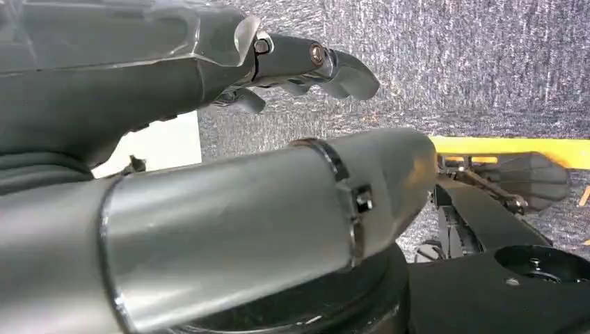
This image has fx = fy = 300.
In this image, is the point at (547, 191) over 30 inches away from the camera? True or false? False.
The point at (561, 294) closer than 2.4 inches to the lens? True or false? False.
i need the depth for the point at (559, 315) About 5.3 inches.
